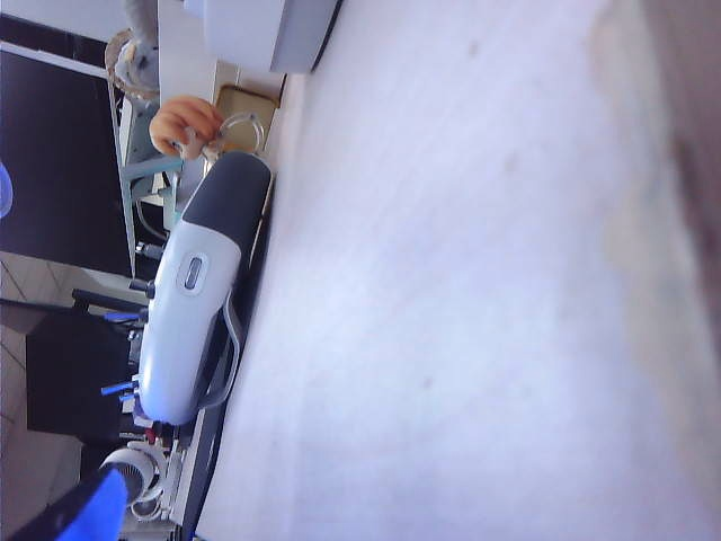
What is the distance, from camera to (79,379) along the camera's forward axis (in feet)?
5.58

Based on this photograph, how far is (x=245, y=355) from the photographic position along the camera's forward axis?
0.30 m

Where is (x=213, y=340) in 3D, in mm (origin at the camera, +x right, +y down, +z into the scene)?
(-93, 44, 312)

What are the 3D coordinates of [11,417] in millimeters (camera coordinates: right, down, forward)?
(-3445, 1444, 4973)

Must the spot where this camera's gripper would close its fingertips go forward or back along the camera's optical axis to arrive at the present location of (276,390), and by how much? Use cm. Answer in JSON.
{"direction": "forward", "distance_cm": 6.5}

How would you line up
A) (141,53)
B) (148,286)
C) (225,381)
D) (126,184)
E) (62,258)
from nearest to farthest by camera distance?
(148,286) → (225,381) → (141,53) → (126,184) → (62,258)

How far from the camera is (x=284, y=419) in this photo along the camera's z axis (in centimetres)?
13.7

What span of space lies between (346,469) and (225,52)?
208mm

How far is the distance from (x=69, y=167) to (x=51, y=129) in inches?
2.86

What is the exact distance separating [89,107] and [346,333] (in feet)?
2.04

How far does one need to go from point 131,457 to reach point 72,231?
4.275 feet

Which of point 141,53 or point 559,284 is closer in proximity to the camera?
point 559,284

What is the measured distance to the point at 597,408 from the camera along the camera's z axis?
0.03 metres

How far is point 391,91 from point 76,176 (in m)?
0.73

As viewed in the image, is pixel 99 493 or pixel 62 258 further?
pixel 62 258

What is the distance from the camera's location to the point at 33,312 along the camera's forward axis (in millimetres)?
1198

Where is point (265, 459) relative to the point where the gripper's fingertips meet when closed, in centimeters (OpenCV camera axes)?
(-2.1, 1.9, 5.6)

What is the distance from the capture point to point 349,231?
108 mm

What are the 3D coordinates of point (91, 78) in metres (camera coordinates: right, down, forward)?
(-0.296, -0.205, 0.554)

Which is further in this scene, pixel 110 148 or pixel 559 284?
pixel 110 148

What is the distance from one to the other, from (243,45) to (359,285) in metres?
0.17

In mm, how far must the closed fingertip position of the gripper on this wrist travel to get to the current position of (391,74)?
77

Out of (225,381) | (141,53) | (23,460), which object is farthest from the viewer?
(23,460)

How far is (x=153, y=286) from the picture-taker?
0.29m

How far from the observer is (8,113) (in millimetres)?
601

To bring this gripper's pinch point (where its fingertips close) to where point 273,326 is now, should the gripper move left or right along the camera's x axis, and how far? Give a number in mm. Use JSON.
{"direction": "left", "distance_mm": 28}

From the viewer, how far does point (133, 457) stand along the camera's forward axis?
1856 mm
